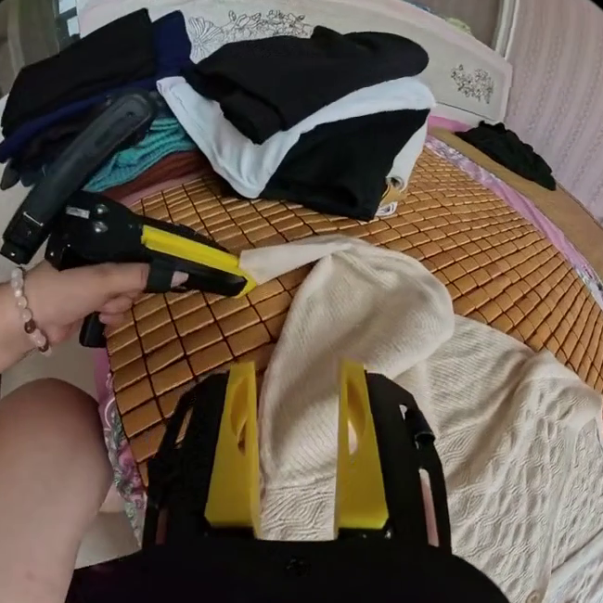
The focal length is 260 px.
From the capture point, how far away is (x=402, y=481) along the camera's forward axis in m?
0.057

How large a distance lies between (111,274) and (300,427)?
0.166m

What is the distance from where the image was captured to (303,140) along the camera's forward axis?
0.964 feet

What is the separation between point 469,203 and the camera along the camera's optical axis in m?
0.467

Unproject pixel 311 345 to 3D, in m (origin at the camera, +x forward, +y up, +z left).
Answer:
(0.226, -0.038, -0.008)

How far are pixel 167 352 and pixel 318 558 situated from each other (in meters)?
0.224

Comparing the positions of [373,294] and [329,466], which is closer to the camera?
[329,466]

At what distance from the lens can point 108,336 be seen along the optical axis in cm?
23.0

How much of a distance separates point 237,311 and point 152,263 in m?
0.110

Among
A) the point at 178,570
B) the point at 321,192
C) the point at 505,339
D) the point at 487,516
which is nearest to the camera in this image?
the point at 178,570

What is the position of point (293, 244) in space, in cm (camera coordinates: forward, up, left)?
(29.3, 6.4, 0.9)

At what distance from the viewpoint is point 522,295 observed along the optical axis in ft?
1.035

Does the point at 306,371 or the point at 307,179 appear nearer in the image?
the point at 306,371

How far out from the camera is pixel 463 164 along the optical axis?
655 millimetres

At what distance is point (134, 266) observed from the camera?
146mm

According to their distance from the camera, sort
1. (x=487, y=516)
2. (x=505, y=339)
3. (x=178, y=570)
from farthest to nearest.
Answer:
(x=505, y=339) > (x=487, y=516) > (x=178, y=570)

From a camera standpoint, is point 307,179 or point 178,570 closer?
point 178,570

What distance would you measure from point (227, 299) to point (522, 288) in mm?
421

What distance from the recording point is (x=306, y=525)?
0.133 m

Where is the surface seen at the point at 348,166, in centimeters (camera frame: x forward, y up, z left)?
(31.0, 17.1, -5.7)

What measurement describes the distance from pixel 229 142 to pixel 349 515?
372mm

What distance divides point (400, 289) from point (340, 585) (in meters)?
0.269

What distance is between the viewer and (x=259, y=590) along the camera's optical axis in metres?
0.028
